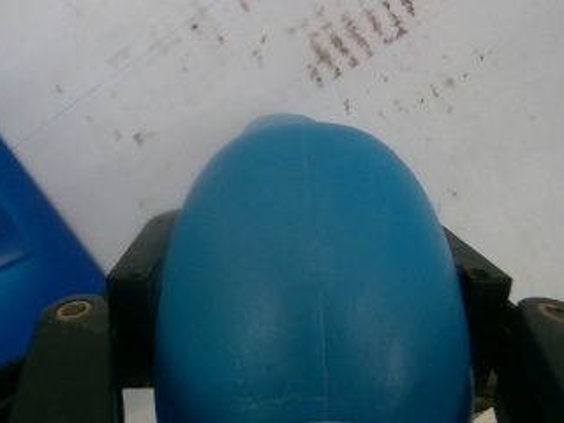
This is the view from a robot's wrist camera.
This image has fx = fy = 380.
**the bottle at (311, 282) vs point (360, 22), which is further away**
Point (360, 22).

**When you look at this photo, can you tell me which of the two, point (330, 307) or point (170, 120), is positioned farther away from the camera that took it?**
Point (170, 120).

**What's the distance to point (323, 143) from the camera position?**
Around 8.4 centimeters.

